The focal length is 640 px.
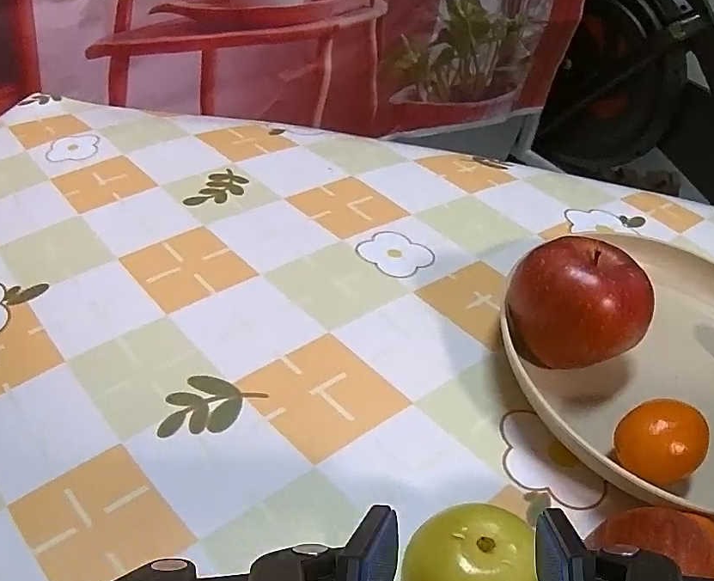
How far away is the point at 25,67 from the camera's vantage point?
2.090 ft

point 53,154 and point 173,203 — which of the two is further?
point 53,154

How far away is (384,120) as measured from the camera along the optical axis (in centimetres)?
109.1

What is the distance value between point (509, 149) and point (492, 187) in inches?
39.04

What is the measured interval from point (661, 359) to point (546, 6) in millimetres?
1040

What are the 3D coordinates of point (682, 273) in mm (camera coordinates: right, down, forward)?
(198, -14, 359)

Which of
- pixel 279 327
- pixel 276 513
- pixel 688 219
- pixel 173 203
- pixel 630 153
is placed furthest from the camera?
pixel 630 153

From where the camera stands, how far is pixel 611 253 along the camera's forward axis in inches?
11.04

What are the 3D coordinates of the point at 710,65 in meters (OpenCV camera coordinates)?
(0.696, -0.486, 1.116)

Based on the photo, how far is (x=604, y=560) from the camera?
10.1 centimetres

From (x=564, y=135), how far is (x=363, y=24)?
27.04 inches

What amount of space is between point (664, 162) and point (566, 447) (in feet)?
4.284

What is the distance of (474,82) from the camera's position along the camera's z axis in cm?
116.7

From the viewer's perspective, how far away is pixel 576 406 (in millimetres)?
281

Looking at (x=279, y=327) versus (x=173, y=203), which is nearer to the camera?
(x=279, y=327)

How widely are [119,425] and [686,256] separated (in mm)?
329

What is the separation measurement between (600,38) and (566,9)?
5.51 inches

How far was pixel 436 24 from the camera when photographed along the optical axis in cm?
102.3

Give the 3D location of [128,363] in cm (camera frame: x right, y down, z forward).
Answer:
(-10.5, 3.0, 28.0)

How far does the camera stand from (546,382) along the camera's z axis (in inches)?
11.36

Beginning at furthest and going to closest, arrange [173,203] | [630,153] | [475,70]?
1. [630,153]
2. [475,70]
3. [173,203]

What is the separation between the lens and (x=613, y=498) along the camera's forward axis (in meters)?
0.248

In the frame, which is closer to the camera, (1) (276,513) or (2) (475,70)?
(1) (276,513)
